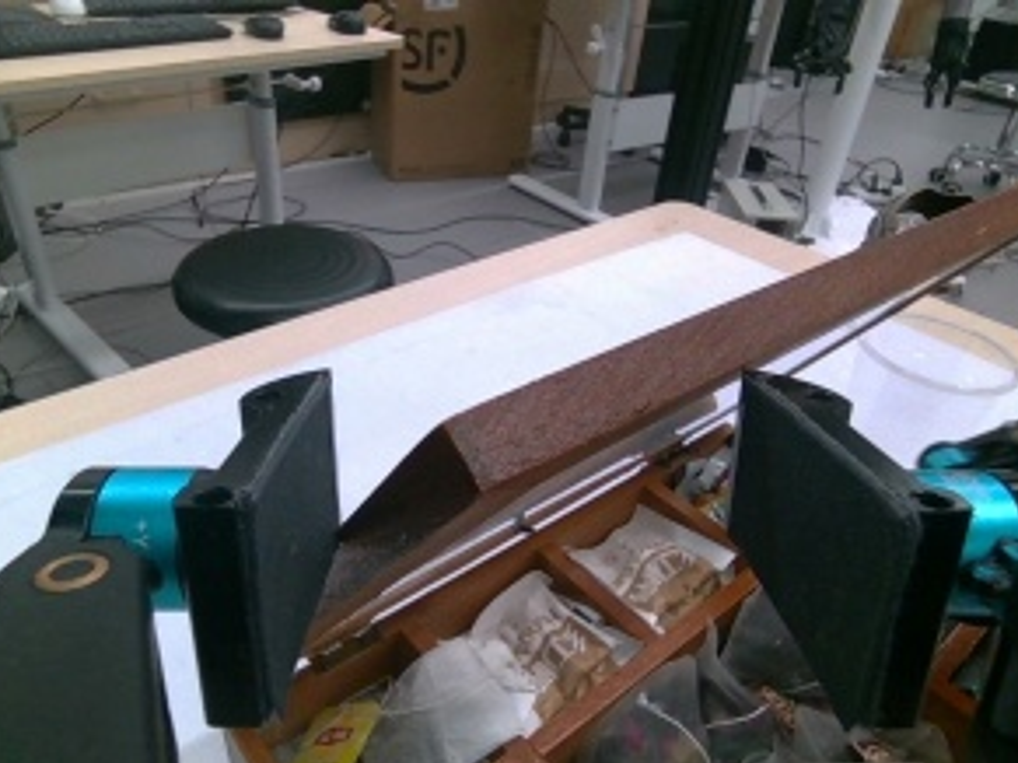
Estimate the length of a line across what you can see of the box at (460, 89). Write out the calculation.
Real size: about 55.9 cm
Opposite edges: (376, 89), (536, 89)
Apparent size = 536 - 376 = 160 px
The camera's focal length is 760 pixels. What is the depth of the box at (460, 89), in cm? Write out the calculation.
Depth = focal length * real size / apparent size = 760 * 55.9 / 160 = 265.5 cm
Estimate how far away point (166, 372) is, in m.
0.476
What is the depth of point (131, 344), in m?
1.717
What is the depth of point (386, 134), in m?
2.564
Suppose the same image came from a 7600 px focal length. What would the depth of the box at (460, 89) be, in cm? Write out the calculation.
Depth = focal length * real size / apparent size = 7600 * 55.9 / 160 = 2655.2 cm
